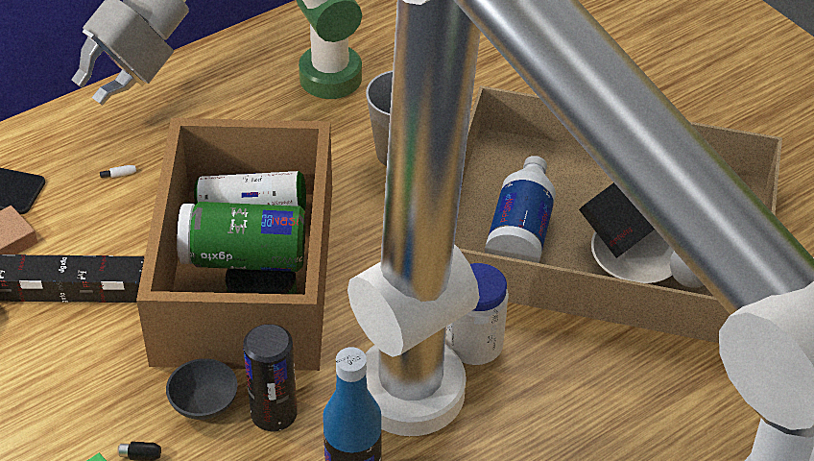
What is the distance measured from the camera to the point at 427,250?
1422mm

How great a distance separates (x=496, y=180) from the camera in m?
1.901

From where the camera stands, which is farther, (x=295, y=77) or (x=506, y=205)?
(x=295, y=77)

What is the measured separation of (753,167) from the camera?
6.243 feet

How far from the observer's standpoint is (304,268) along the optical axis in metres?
1.789

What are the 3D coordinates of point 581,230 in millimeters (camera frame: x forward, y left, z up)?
(1840, -223, -1)

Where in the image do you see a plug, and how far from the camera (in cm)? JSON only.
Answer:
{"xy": [139, 450], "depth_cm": 158.1}

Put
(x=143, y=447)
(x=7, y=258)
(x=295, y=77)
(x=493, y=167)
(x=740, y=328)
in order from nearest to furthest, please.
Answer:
(x=740, y=328) → (x=143, y=447) → (x=7, y=258) → (x=493, y=167) → (x=295, y=77)

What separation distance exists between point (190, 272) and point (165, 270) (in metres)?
0.080

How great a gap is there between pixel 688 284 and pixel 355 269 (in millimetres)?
409

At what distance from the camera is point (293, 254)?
1687 mm

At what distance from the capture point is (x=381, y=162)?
1.924 meters

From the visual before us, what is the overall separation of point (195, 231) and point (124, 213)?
21.0cm

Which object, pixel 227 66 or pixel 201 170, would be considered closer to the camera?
pixel 201 170

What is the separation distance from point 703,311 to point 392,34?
680 millimetres

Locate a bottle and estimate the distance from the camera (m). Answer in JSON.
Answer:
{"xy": [522, 213], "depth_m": 1.764}

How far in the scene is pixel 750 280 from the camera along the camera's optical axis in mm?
1031

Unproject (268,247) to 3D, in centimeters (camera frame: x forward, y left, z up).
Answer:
(168.4, 16.3, -2.0)

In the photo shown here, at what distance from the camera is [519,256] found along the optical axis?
1763mm
